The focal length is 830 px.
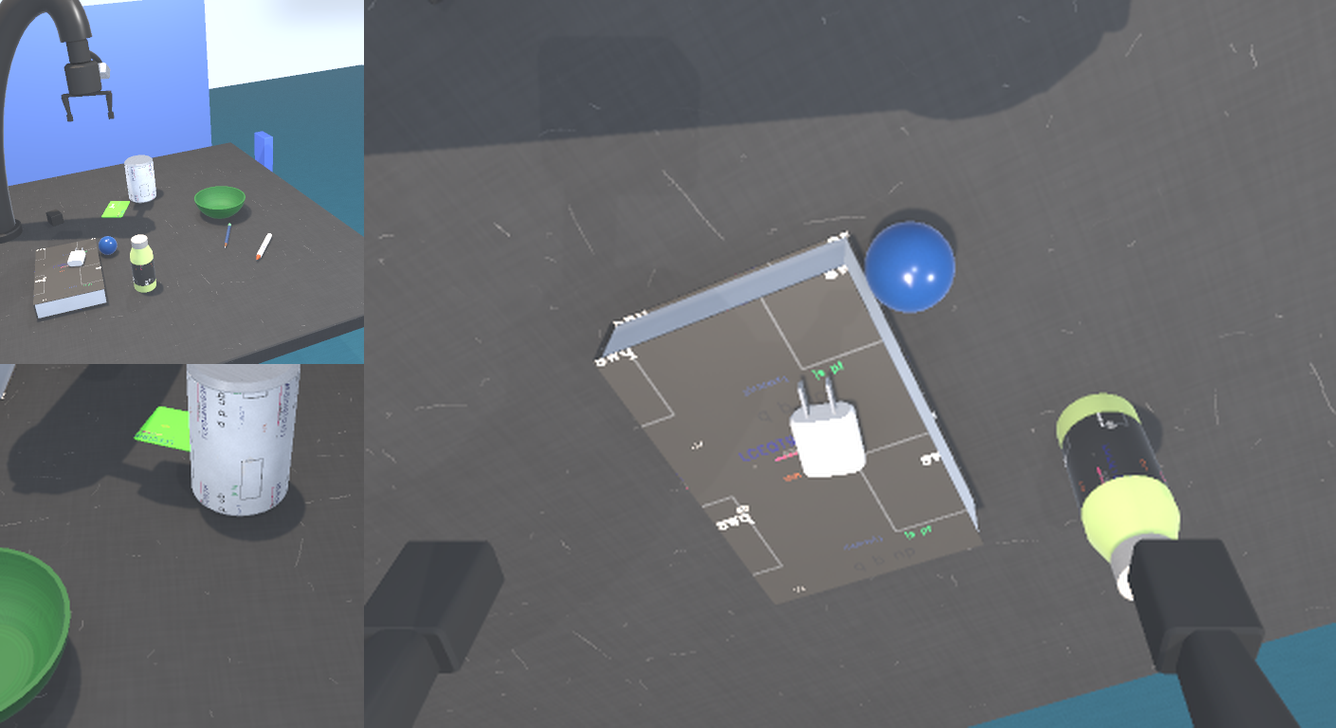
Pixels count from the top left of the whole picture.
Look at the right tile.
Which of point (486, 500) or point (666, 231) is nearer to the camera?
point (666, 231)

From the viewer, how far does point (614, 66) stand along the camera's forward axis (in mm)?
338

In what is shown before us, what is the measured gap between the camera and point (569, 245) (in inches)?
15.14

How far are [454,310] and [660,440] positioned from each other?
4.60 inches

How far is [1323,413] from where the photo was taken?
1.424ft

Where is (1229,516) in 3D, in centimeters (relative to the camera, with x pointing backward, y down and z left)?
(-47.8, 8.9, -22.1)

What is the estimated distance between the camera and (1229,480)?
46.2 cm

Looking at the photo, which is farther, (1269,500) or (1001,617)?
(1001,617)

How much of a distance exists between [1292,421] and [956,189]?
0.753 ft

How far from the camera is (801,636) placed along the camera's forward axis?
545 millimetres

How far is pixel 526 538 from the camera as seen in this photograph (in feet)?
1.62

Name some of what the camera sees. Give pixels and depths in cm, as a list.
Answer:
- book (745, 397): 39.1 cm
- bottle (1116, 480): 37.8 cm
- ball (910, 267): 34.6 cm
- charger (827, 437): 38.3 cm

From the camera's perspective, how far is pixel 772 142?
0.35 meters

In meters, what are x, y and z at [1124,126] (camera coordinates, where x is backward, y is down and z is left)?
(-0.348, -0.101, -0.116)

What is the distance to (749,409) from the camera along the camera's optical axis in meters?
0.40

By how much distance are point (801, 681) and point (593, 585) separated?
160 millimetres

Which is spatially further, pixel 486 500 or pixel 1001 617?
pixel 1001 617

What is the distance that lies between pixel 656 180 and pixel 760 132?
0.05 meters
